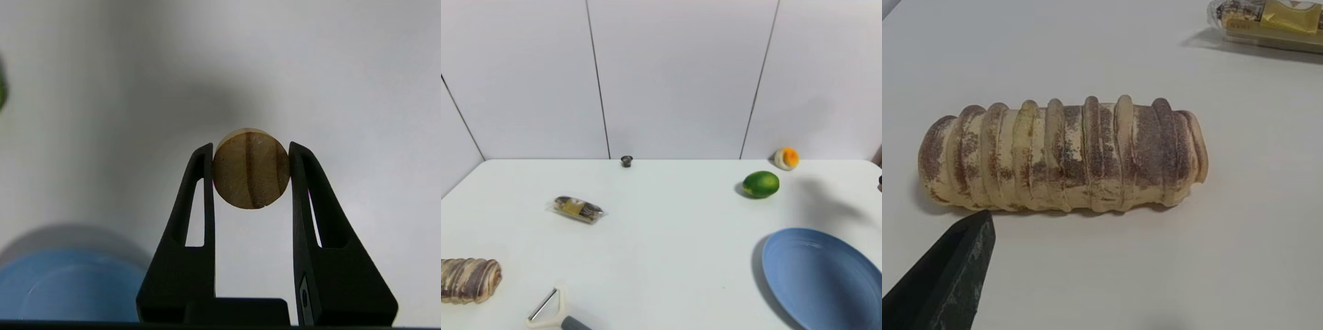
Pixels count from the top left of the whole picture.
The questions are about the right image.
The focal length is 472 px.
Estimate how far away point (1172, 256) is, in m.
0.274
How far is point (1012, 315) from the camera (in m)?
0.253
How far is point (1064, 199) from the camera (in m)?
0.279
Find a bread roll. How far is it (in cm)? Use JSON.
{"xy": [1062, 155], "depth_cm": 26.4}
